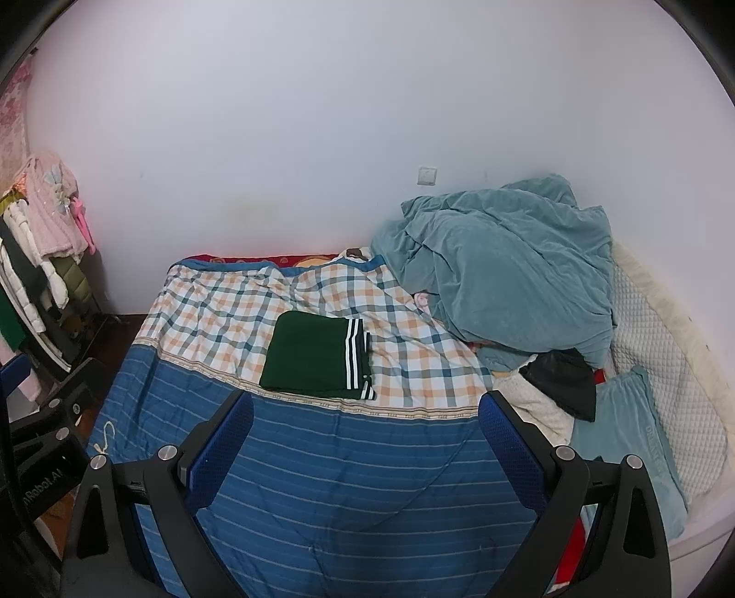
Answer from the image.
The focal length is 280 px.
Where along the depth axis is the surface at (x=357, y=240), counting from the camera, in centimetres? Format: JSON
=> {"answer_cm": 133.1}
Could you check which is nearer to the camera, the surface at (x=469, y=408) or the surface at (x=288, y=313)? Format: JSON
=> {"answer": "surface at (x=469, y=408)"}
am i right that the surface at (x=251, y=181) is further from camera than the surface at (x=438, y=120)
Format: JSON
=> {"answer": true}
